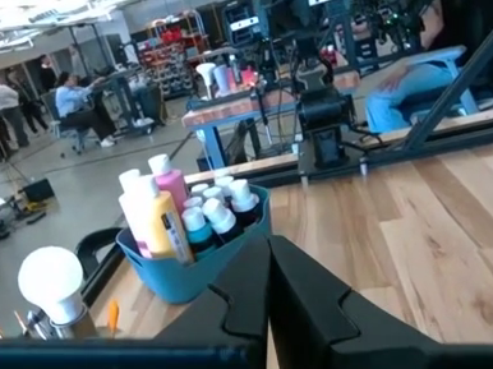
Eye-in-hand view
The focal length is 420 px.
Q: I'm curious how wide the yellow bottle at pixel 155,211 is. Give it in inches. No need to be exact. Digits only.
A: 2
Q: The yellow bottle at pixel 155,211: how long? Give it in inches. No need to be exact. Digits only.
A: 4
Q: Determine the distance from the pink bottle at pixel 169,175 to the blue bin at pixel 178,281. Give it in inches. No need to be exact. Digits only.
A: 6
